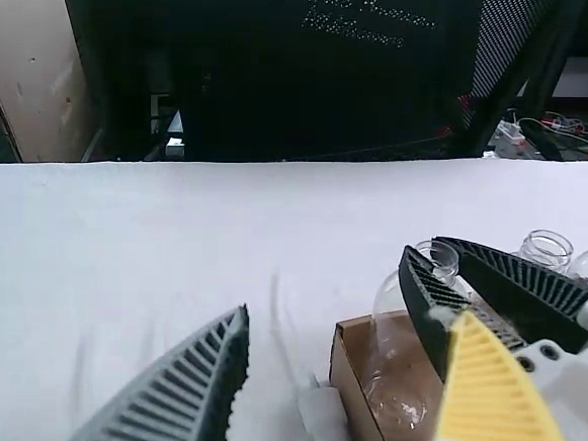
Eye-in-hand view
The spot at pixel column 219, row 273 sits 314 mm from the camera.
From where the picture was taken, the spot at pixel column 325, row 334 is about 280 mm away.
Looking through the camera, the spot at pixel column 341, row 206 is about 371 mm away.
The segment joining the spot at pixel column 325, row 334 and the spot at pixel column 341, row 206 has a length of 124 mm.
Going straight from the spot at pixel column 345, row 229 to the spot at pixel column 38, row 18 covers 879 mm.
